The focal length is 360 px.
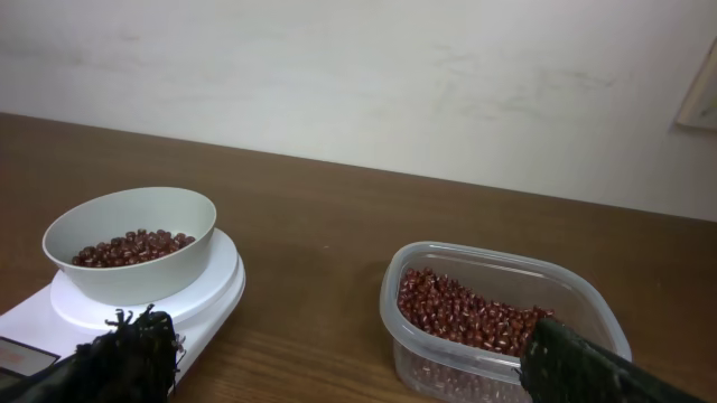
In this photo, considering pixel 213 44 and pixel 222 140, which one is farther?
pixel 222 140

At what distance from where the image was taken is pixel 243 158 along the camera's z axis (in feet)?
2.07

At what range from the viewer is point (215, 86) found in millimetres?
630

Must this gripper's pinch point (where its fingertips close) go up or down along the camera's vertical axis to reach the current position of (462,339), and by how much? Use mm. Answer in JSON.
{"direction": "down", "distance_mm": 64}

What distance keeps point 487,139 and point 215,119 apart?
47.4 centimetres

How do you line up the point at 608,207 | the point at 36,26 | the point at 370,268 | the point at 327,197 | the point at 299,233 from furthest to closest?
the point at 36,26, the point at 608,207, the point at 327,197, the point at 299,233, the point at 370,268

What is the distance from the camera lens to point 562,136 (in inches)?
21.81

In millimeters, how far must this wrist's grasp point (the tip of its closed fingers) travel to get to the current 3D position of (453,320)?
201

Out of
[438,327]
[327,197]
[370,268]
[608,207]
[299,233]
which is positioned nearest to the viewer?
[438,327]

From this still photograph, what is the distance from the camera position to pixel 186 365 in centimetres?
26.0

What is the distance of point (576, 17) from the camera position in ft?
1.59

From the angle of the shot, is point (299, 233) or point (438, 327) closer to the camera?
point (438, 327)

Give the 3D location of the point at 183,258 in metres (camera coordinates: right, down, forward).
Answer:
(-0.128, 0.042, 0.268)

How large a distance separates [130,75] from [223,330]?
1.860 feet

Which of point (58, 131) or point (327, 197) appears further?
point (58, 131)

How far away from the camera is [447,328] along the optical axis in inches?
10.42

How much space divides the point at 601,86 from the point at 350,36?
1.217ft

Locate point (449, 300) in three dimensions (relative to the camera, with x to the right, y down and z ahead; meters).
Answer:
(0.076, 0.080, 0.291)

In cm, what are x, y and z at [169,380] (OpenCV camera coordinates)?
(-4.7, 4.6, 9.2)

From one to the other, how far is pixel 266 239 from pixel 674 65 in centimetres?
58.5

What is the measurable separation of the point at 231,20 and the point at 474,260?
0.52 metres

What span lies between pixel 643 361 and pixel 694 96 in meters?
0.39

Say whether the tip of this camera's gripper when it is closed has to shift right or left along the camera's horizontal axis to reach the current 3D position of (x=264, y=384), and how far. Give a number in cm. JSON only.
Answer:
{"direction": "left", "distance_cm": 6.7}

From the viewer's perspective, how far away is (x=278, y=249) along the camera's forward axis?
1.364 feet

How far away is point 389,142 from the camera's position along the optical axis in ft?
2.01

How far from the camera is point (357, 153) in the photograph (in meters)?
0.63

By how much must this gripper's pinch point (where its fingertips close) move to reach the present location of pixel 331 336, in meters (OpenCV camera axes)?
(-0.021, 0.081, 0.217)
